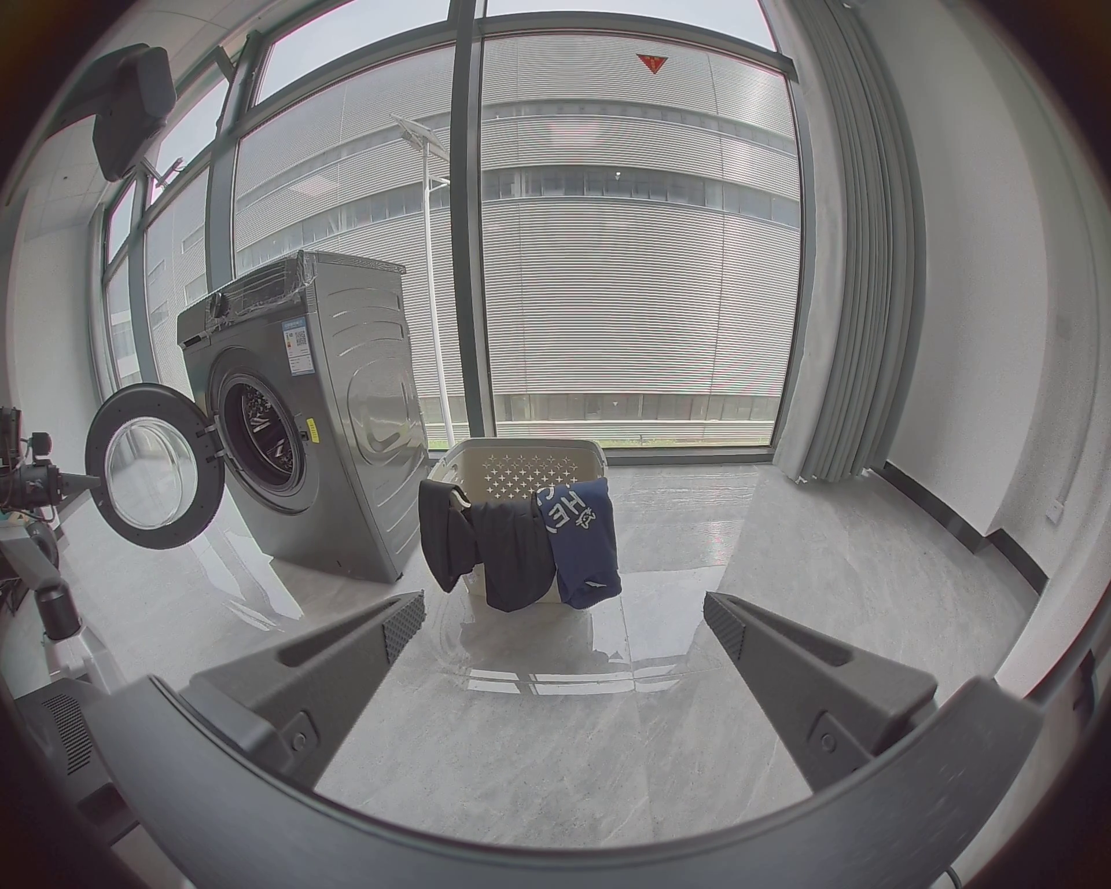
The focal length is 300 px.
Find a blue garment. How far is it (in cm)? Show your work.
Position in the image: (576, 514)
Endpoints: (551, 550), (615, 537)
Size in pixels = √((615 - 551)² + (550 - 537)²) = 65 px
Physical size ≈ 12.1 cm
Distance from the camera = focal length · physical size / size in pixels = 300 · 12.1 / 65 = 55.8 cm
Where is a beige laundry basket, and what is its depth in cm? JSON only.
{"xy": [488, 467], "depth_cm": 81.9}
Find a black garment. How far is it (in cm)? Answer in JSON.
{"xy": [515, 551], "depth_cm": 55.8}
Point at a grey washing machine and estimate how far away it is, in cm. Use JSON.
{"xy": [298, 356], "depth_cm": 46.1}
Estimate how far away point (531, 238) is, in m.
1.034
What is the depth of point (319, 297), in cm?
45.0
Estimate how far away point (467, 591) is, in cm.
73.9
